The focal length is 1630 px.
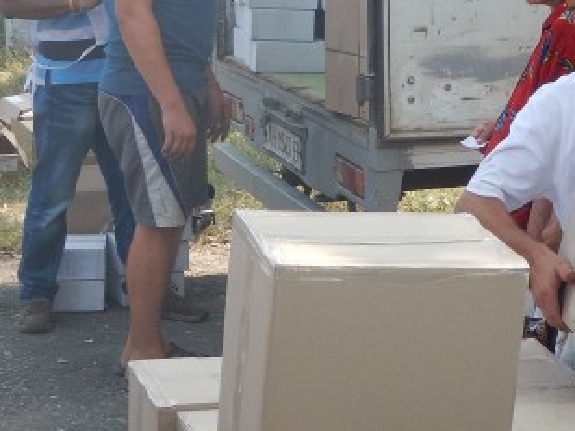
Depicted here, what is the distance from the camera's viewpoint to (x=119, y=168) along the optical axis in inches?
250

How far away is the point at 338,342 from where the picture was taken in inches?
89.6

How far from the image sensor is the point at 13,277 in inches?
310

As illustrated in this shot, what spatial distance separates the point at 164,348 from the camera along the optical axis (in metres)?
5.87

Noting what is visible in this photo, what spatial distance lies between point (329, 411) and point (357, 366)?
0.07 m

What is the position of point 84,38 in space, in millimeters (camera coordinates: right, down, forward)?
(-806, -706, 6600)

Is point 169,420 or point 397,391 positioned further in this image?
point 169,420

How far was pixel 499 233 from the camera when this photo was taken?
3024 mm

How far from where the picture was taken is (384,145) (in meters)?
5.28

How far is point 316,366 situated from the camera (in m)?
2.27

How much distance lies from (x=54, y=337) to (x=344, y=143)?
5.77ft

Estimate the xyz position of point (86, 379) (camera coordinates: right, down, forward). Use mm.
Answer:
(-753, 617, 6202)

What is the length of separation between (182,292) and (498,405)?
4.67 metres

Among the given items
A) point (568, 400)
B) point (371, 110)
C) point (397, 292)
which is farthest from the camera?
point (371, 110)

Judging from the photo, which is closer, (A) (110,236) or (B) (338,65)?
(B) (338,65)

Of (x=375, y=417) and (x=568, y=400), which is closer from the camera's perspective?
(x=375, y=417)

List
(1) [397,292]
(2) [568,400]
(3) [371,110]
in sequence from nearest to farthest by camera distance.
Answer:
(1) [397,292] → (2) [568,400] → (3) [371,110]

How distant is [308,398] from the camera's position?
2280mm

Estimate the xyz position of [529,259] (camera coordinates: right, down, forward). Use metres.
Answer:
(0.44, 0.08, 2.94)

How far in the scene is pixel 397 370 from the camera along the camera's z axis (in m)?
2.30

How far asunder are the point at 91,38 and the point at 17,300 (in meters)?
1.41

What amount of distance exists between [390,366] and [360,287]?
126 millimetres

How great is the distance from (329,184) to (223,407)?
3428 millimetres
